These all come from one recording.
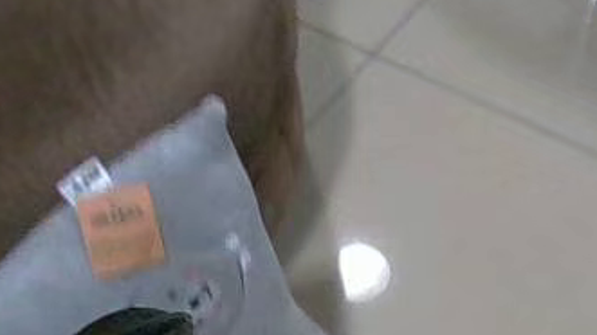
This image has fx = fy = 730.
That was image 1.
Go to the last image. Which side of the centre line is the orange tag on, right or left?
Left

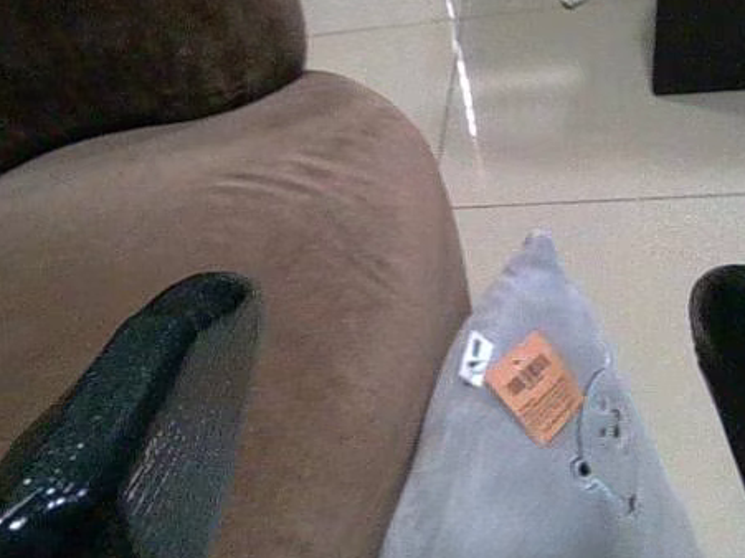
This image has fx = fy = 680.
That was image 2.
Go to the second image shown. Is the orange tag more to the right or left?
Right

